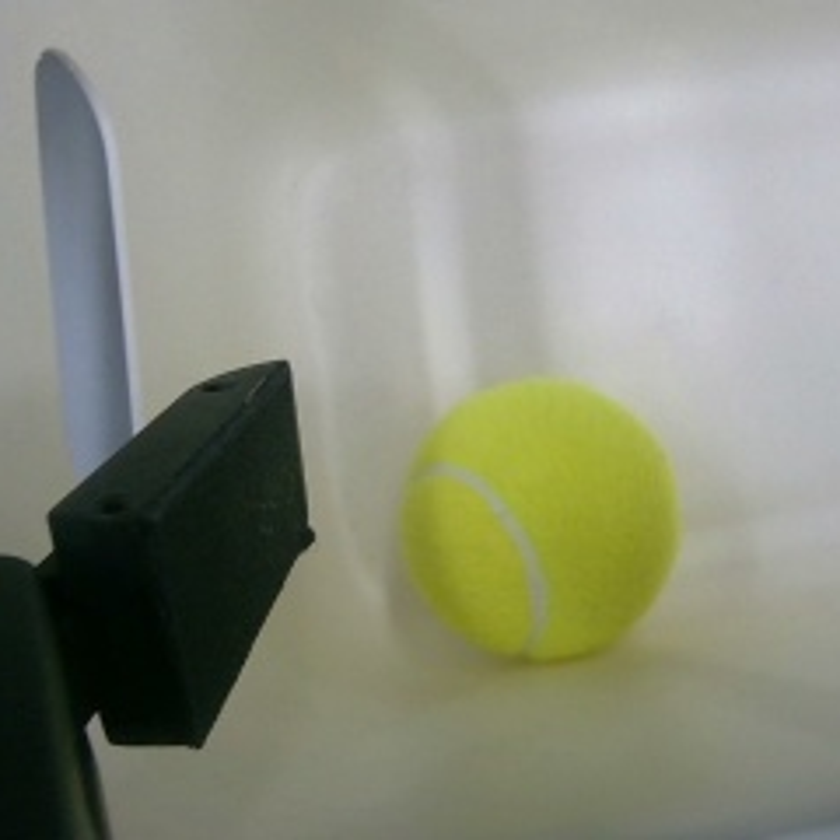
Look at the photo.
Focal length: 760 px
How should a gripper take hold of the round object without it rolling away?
Close the jaws evenly on opposite sides of its middle and squeeze firmly enough that it can't roll.
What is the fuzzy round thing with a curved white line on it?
A tennis ball
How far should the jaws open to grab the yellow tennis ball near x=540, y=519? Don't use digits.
seven centimetres
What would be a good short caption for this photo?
A yellow tennis ball rests against a pale surface beside a dark gripper part.
